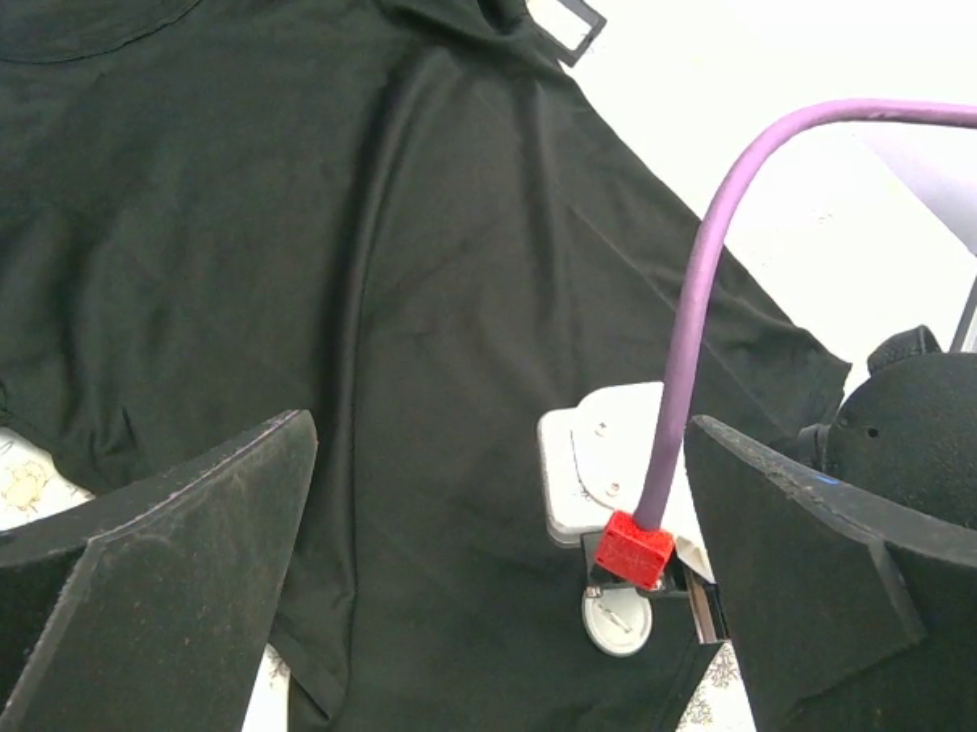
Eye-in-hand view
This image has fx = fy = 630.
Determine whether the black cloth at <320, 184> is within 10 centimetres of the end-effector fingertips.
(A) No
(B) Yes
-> (A) No
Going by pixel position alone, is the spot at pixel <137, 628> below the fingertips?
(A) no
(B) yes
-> (B) yes
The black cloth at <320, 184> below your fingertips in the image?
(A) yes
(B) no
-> (B) no
